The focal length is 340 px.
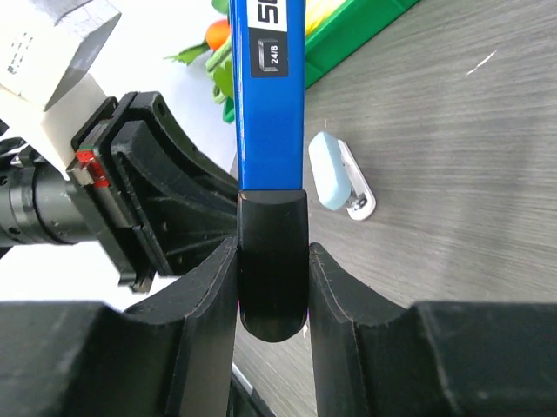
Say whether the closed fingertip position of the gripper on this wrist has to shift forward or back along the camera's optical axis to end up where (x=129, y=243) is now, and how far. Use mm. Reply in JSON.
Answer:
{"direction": "forward", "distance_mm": 40}

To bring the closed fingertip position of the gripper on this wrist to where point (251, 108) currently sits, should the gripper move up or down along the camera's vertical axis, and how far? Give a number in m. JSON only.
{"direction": "up", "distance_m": 0.055}

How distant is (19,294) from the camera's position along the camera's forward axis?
21.65 inches

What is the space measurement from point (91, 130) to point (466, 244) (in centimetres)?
24.8

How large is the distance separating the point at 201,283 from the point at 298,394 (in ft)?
0.974

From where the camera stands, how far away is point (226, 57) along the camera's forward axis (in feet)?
1.539

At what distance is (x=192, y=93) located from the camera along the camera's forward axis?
0.628m

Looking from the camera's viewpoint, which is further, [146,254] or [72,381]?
[146,254]

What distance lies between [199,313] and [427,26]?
0.366m

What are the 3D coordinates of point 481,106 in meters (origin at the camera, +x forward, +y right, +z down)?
(0.264, 0.158, -0.080)

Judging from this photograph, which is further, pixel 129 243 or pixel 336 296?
pixel 129 243

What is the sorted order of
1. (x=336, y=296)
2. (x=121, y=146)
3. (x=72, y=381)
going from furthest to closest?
(x=121, y=146)
(x=336, y=296)
(x=72, y=381)

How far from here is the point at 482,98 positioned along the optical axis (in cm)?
26.6

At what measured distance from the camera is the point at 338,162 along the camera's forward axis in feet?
1.074

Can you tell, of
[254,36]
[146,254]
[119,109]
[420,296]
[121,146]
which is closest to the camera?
[254,36]

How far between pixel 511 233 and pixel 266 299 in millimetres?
184

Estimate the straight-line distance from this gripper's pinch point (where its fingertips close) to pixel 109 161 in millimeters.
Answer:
84

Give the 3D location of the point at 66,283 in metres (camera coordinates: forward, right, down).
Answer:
(0.583, -0.368, 0.131)

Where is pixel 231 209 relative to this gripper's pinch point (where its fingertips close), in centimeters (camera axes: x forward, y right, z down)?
(4.6, -2.5, -1.7)

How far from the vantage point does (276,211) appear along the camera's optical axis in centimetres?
13.1

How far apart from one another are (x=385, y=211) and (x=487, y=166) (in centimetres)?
9.2

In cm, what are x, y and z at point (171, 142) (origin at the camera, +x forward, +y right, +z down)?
(18.9, -6.1, -3.6)

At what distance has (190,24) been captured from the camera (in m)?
0.605

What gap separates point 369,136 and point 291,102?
25.0 centimetres

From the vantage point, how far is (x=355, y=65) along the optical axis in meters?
0.410

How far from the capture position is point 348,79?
41.4cm

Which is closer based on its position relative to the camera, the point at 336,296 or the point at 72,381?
the point at 72,381
